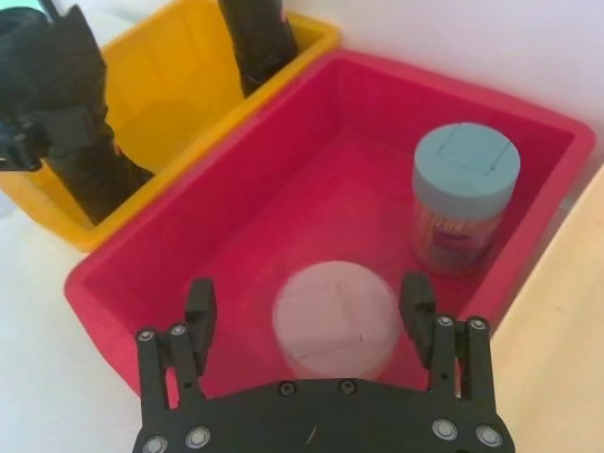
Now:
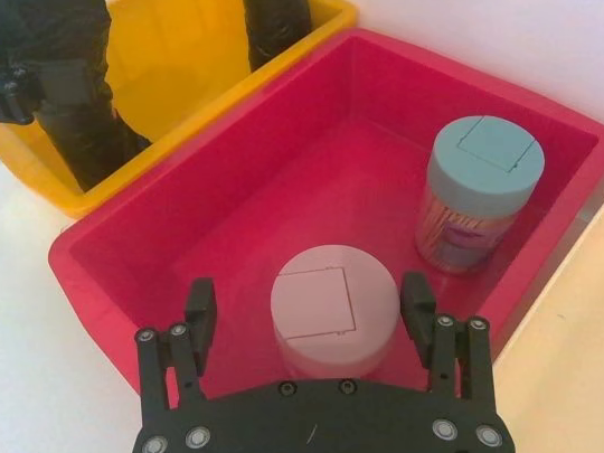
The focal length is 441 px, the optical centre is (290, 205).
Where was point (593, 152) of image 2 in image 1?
[570, 147]
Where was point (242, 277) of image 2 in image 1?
[248, 295]
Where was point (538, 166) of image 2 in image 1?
[515, 166]
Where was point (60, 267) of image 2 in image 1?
[76, 299]
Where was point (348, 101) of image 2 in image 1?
[338, 118]
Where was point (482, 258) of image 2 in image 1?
[475, 259]
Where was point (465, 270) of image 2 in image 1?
[461, 271]
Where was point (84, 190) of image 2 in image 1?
[94, 224]
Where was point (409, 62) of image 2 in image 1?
[391, 77]
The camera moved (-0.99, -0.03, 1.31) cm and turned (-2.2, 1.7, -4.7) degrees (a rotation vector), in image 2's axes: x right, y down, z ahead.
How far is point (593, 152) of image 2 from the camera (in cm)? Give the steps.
In image 1: (570, 147)
Lens distortion: small
Corrected for the turn = (570, 147) rotated by (2.2, -1.7, 4.7) degrees = (558, 153)
Parallax in x = 558 - 593 = -35 px
Pixels from centre = 558 - 290 = 268 px
Depth = (focal length * move right - pixels from centre * move ahead) / parallax = (441 * (-0.99) - 268 * 1.31) / (-35) = (-436.59 - 351.08) / (-35) = -787.67 / (-35) = 22.5 cm
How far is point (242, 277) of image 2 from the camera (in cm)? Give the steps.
In image 1: (248, 295)
Lens distortion: small
Corrected for the turn = (248, 295) rotated by (2.2, -1.7, 4.7) degrees = (229, 274)
Parallax in x = 229 - 242 = -13 px
Pixels from centre = 229 - 290 = -61 px
Depth = (focal length * move right - pixels from centre * move ahead) / parallax = (441 * (-0.99) - (-61) * 1.31) / (-13) = (-436.59 - (-79.91)) / (-13) = -356.68 / (-13) = 27.4 cm
